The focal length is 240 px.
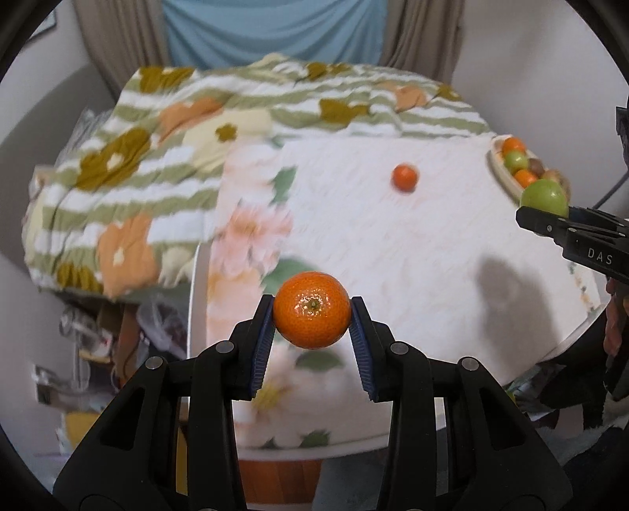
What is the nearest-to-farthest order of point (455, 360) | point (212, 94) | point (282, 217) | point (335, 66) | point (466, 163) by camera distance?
point (455, 360)
point (282, 217)
point (466, 163)
point (212, 94)
point (335, 66)

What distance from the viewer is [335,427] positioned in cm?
15.8

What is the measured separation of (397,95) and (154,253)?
0.97 metres

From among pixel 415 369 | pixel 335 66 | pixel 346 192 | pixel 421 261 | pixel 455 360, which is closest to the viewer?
pixel 415 369

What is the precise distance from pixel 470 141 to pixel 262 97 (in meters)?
0.70

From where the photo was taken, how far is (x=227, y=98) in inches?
28.79

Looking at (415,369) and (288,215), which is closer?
(415,369)

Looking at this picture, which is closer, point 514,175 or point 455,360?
point 455,360

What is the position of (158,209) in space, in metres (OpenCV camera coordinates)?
(-0.398, -0.079, 0.528)

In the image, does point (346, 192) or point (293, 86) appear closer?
point (346, 192)

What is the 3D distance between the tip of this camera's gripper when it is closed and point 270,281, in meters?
0.12

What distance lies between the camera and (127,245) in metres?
0.48

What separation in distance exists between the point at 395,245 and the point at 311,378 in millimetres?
167

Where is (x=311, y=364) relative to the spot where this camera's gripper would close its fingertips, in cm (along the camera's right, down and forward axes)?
(-0.1, 7.6, 6.7)

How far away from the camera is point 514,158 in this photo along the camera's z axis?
305 mm

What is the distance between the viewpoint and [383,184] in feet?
1.03

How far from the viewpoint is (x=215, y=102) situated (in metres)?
0.71

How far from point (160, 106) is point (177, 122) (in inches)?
6.81

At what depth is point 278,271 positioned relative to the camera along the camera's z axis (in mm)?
245

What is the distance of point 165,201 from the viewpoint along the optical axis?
1.776 feet

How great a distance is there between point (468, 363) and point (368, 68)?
4.504ft

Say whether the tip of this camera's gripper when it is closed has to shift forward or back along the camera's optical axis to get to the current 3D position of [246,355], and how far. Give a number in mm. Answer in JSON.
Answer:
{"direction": "back", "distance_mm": 56}

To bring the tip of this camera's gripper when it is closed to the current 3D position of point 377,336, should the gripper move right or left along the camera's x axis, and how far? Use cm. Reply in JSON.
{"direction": "right", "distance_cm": 2.5}

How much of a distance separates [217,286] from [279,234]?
0.291 feet

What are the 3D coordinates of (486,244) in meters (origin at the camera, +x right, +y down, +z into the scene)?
(0.232, 0.005, 0.263)

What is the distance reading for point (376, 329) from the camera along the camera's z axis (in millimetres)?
90

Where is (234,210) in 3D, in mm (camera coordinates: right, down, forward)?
(-96, -37, 285)
